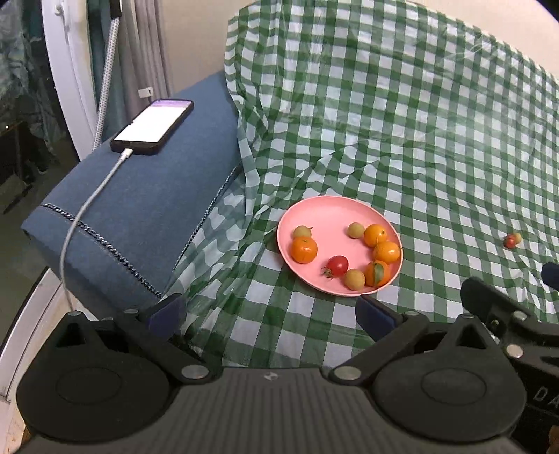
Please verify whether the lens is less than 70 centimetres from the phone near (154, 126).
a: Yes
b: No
a
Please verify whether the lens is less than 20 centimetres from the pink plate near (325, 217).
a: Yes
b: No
b
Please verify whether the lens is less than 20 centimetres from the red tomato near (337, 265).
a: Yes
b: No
b
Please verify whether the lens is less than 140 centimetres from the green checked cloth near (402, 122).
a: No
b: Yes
b
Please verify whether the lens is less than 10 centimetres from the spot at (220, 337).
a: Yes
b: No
b
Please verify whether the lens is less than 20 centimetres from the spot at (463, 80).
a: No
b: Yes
a
